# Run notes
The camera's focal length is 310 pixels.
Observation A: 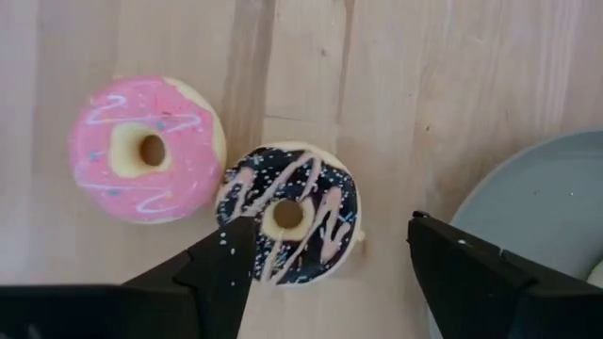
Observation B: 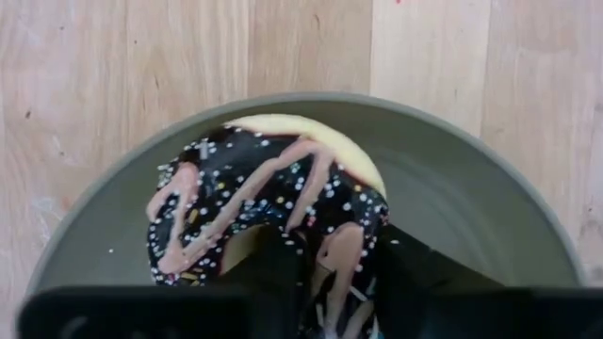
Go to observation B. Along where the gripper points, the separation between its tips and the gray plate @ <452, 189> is 0.8 inches.
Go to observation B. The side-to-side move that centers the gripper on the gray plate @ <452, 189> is 2.1 inches to the right.
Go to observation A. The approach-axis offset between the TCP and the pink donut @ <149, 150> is 2.8 inches.
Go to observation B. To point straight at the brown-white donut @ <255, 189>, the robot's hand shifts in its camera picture up.
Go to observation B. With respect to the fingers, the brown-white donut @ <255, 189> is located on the left.
